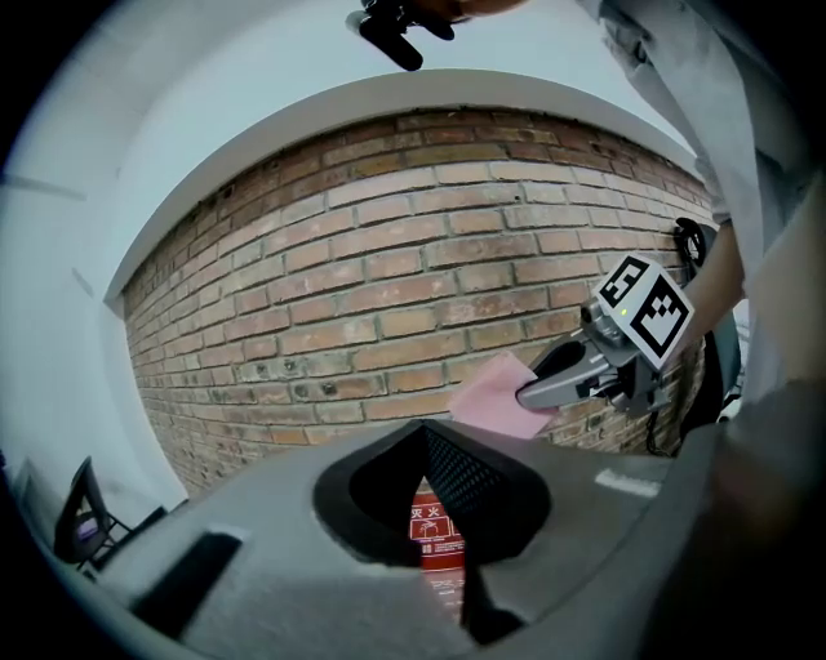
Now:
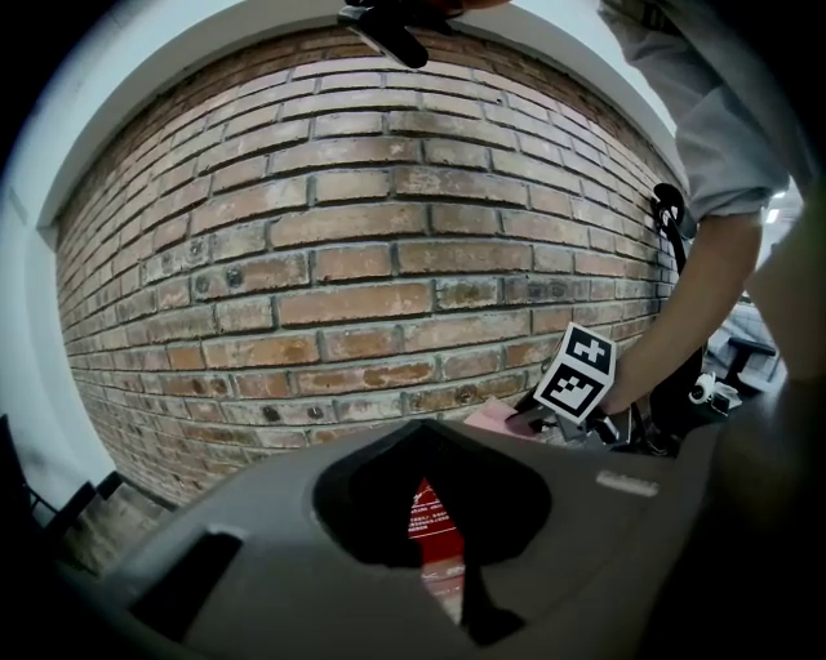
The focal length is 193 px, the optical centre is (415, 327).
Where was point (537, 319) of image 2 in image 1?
hidden
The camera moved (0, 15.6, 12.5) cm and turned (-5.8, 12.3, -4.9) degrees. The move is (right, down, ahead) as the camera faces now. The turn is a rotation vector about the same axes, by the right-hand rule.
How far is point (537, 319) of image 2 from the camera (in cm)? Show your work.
In image 1: hidden, so can't triangulate
Estimated depth: about 33.0 cm
